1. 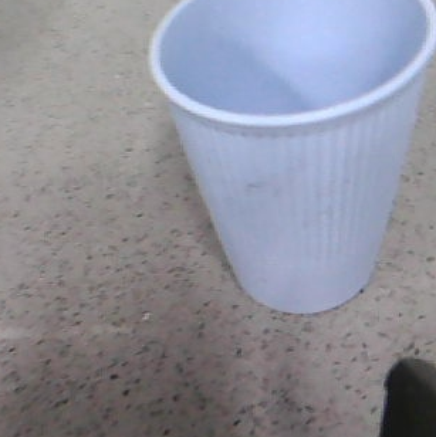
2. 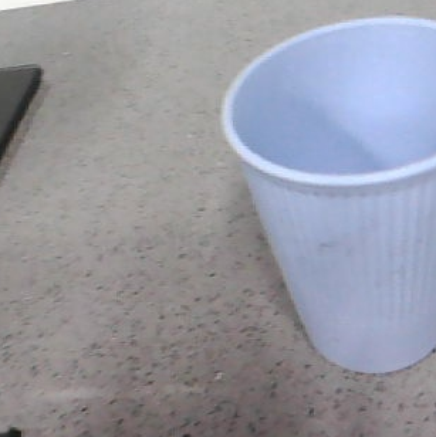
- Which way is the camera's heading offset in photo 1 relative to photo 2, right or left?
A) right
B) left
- A
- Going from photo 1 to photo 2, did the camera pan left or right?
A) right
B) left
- B
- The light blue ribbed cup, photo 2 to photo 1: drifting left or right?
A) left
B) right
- A
